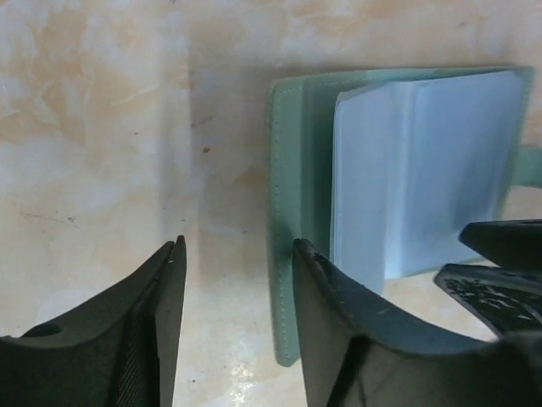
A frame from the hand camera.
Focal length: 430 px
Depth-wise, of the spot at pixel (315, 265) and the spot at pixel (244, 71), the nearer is the spot at pixel (315, 265).
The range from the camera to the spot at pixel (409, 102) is 18.9 centimeters.
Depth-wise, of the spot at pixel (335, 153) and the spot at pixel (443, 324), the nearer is the spot at pixel (335, 153).
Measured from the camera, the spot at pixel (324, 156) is 16.4 centimeters away.
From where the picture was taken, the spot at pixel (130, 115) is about 15.4 centimeters away.
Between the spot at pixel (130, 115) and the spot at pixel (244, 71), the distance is 4.7 centimeters.
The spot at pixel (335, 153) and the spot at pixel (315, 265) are 5.4 centimeters apart.
